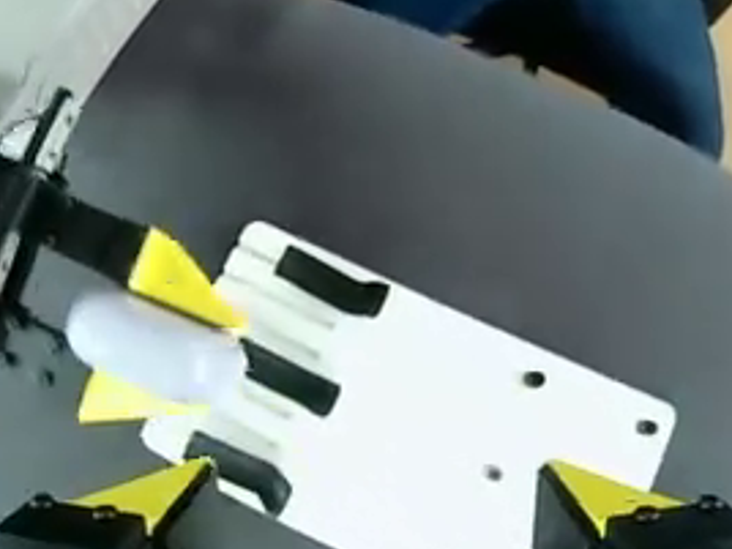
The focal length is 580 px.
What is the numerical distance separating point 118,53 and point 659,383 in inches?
18.31

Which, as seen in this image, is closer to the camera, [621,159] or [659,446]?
[659,446]

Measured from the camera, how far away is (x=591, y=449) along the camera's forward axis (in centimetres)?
31.9

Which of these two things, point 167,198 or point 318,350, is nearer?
point 318,350

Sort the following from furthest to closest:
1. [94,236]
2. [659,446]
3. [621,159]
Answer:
[621,159], [659,446], [94,236]

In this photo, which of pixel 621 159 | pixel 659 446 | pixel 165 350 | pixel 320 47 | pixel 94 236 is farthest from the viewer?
pixel 320 47

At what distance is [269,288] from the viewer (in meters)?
0.351

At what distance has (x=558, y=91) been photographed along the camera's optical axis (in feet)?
1.264

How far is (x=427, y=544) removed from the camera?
31.0 centimetres

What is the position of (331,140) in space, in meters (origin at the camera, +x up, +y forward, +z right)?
(0.090, 0.382, -0.023)

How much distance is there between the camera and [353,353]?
13.35 inches

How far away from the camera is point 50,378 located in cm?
17.3

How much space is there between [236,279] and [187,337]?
0.660ft

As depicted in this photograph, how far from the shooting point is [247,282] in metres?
0.352

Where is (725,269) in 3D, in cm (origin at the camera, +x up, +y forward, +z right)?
(0.3, 34.7, 24.9)

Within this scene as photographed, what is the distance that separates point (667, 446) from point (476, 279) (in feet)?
0.544

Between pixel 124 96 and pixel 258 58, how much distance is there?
4.22 inches

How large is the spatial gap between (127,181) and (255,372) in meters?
0.173

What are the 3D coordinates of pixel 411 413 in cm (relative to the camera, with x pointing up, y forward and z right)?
(-8.1, 32.9, 2.6)

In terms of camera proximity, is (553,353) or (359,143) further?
(359,143)

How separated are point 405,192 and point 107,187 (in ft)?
0.690

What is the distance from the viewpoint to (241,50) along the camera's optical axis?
0.405 metres

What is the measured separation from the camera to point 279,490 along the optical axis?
29.1cm
